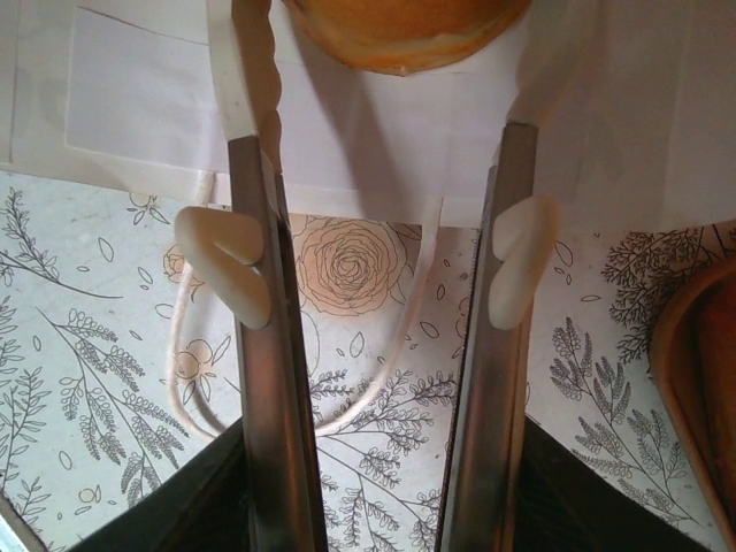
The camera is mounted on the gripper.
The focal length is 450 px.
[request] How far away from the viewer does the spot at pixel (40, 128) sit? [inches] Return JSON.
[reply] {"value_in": 6.0}
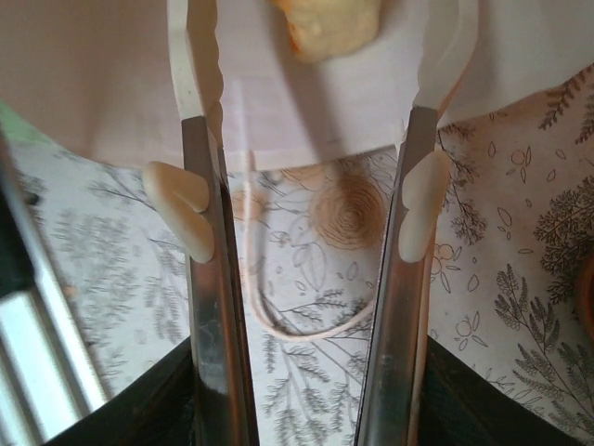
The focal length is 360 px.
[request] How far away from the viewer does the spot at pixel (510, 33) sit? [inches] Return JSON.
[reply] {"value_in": 7.0}
